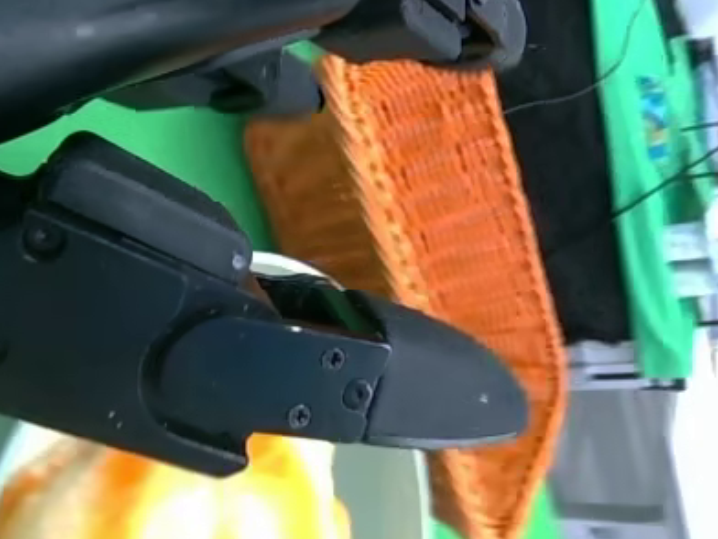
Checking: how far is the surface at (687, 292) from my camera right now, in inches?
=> 39.5 inches
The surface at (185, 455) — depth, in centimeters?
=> 8.5 centimeters
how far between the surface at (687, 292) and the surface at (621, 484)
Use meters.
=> 0.412 meters
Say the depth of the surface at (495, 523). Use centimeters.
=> 40.0 centimeters
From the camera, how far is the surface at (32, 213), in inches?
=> 3.0 inches
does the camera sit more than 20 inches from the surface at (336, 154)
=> No
